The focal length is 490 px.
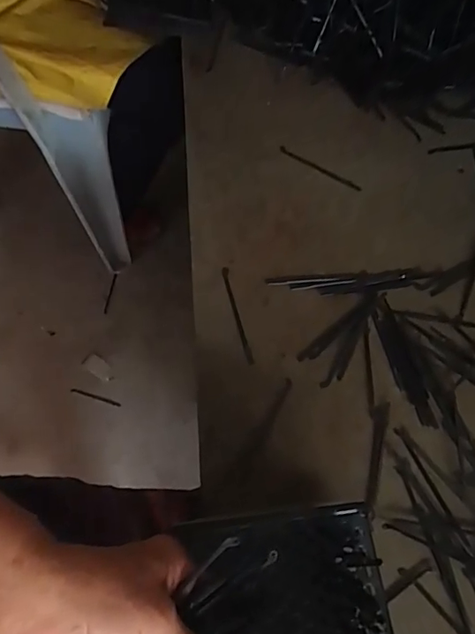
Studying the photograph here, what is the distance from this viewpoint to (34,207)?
111.8cm

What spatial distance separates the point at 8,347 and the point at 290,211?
2.468 feet

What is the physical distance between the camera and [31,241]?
1.138 metres

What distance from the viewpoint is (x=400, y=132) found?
2.079 feet

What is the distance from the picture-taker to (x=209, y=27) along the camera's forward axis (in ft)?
2.279

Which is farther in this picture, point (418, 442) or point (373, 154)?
point (373, 154)

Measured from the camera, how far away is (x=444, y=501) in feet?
1.466

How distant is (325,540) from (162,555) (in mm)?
126

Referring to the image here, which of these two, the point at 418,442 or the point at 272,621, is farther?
the point at 418,442

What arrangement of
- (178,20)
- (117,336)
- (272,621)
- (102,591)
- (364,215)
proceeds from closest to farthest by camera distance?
1. (102,591)
2. (272,621)
3. (364,215)
4. (178,20)
5. (117,336)

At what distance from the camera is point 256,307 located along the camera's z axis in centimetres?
52.3

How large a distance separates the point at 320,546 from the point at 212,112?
20.46 inches

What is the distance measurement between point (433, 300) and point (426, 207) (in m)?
0.127

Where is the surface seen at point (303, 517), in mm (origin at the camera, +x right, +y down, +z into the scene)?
(47, 145, 356)

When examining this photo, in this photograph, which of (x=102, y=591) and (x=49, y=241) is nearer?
(x=102, y=591)

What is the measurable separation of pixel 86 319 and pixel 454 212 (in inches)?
30.30

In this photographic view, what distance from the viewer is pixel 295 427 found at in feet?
1.519

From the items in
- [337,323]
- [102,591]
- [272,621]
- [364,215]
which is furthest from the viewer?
[364,215]

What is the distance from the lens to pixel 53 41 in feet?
2.255

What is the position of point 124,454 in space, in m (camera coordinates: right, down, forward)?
(-0.212, 0.256, 0.922)

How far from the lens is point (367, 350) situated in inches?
19.73

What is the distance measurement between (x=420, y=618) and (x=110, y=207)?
2.686ft

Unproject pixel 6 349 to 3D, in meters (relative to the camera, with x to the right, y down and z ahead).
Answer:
(-0.492, 0.069, 1.052)
